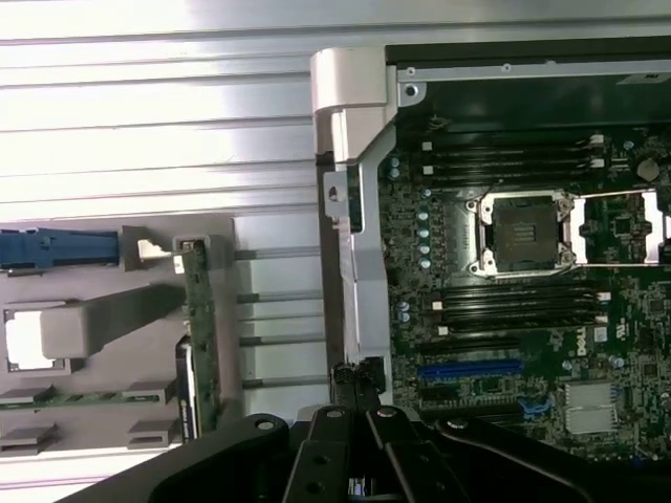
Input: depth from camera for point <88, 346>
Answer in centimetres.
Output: 23.2 cm, roughly.
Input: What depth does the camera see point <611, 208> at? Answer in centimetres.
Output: That's 36.6 cm.
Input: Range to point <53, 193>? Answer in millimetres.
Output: The depth is 370 mm.
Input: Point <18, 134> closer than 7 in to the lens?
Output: no
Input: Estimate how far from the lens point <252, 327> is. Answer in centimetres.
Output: Around 37.9 cm.
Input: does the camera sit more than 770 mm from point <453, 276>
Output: no
